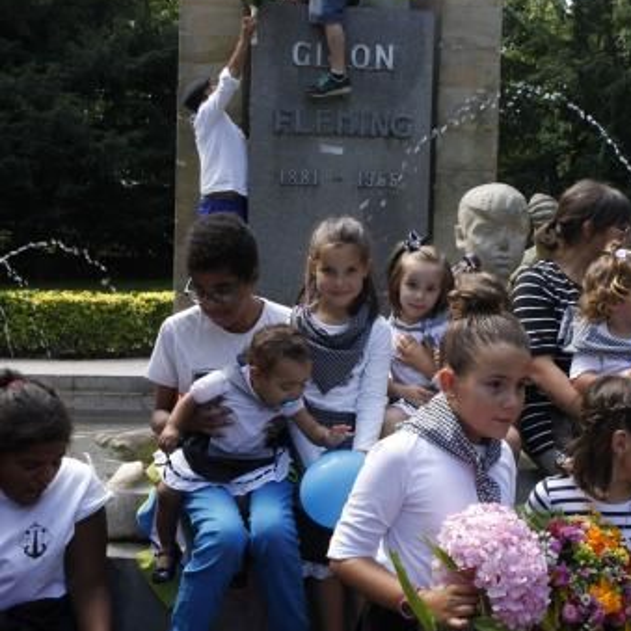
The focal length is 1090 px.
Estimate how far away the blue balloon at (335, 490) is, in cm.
303.1
